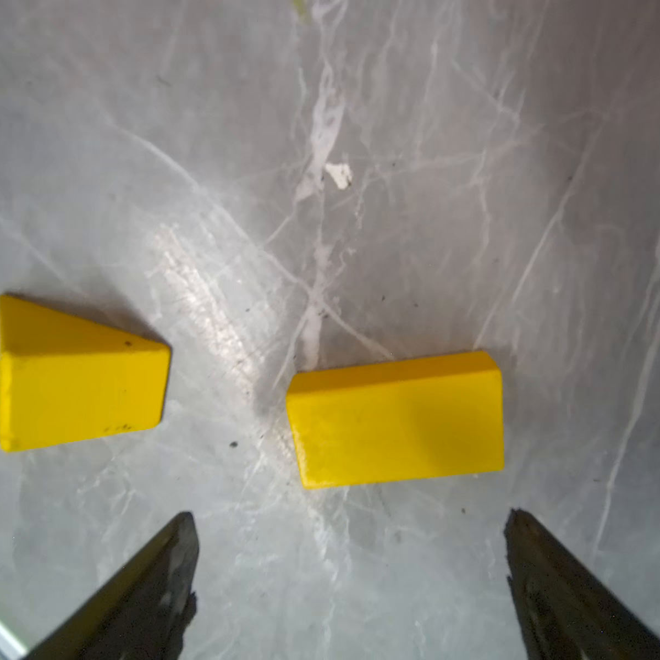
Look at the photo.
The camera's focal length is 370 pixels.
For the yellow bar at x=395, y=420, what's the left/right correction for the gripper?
1.3 cm right
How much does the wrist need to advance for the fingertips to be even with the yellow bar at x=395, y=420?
2.1 cm
